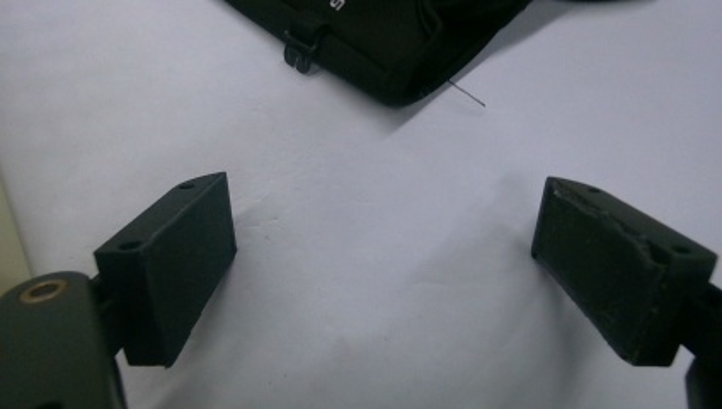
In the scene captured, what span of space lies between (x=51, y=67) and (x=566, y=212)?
0.533 ft

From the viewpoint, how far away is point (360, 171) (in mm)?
110

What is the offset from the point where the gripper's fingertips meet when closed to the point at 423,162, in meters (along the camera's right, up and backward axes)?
(0.009, 0.019, 0.000)

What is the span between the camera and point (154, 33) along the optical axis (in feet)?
0.435

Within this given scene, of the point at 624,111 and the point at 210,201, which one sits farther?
the point at 624,111

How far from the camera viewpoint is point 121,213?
0.334ft

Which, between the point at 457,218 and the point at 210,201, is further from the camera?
the point at 457,218

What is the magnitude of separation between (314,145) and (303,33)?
0.039 m

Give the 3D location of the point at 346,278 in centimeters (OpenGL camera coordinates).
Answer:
(-0.3, -1.9, -9.6)

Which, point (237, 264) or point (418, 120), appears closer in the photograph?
point (237, 264)

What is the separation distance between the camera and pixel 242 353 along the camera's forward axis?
8.7 cm

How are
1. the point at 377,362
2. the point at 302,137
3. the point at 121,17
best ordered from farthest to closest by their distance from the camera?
the point at 121,17 > the point at 302,137 > the point at 377,362

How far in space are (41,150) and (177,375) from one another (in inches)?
3.19

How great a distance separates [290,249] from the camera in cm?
9.9

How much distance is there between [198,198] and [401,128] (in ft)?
0.222

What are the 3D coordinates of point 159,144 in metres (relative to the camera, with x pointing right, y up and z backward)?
(-0.061, 0.018, -0.112)

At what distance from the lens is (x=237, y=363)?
86mm

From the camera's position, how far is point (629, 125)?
0.120 m

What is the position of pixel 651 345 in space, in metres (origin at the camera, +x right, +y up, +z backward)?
(0.048, -0.023, -0.060)

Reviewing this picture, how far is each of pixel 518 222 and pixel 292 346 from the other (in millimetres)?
70

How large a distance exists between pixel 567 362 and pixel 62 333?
0.330 ft

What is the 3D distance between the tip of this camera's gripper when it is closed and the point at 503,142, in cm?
4.4

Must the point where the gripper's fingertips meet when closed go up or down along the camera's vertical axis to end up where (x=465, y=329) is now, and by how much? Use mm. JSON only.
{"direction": "down", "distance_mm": 25}

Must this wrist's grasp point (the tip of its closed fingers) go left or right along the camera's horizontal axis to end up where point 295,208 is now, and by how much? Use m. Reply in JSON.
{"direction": "left", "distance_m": 0.029}

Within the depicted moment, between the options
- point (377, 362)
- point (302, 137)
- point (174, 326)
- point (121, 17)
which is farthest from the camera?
point (121, 17)

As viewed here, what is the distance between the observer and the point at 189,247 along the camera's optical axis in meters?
0.069

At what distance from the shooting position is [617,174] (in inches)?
4.44
